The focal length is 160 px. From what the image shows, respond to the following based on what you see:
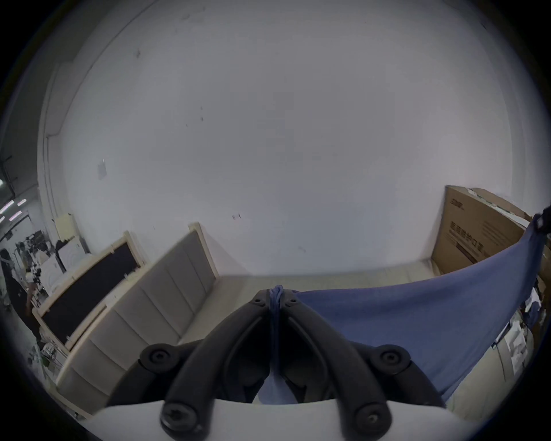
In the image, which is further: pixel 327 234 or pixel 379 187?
pixel 327 234

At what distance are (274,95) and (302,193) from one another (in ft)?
1.588

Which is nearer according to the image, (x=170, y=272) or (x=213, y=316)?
(x=170, y=272)

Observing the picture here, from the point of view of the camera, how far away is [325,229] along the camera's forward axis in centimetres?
81.5

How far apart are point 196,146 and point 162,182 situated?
351mm

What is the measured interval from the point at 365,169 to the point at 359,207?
0.192 meters

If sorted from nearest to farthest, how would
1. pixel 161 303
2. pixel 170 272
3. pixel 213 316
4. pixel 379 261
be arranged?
pixel 161 303, pixel 170 272, pixel 213 316, pixel 379 261

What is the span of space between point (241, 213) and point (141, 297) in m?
0.633

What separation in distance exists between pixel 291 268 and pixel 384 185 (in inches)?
27.12

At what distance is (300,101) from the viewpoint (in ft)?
1.945

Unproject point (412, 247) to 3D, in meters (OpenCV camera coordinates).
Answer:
(0.835, 0.160, 0.765)

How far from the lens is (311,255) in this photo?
2.910 ft

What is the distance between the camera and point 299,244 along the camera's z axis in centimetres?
87.4

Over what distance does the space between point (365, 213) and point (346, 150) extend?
1.069 feet

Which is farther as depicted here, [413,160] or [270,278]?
[270,278]

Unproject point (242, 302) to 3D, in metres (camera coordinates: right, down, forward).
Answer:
(-0.181, 0.434, 0.795)

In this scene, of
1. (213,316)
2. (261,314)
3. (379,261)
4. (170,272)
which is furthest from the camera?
(379,261)

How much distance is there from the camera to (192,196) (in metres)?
0.863

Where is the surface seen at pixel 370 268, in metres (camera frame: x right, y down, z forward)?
(0.574, 0.283, 0.855)

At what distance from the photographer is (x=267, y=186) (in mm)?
778

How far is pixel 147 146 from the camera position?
77.3 cm

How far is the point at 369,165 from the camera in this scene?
0.655 meters

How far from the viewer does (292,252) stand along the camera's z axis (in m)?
0.902
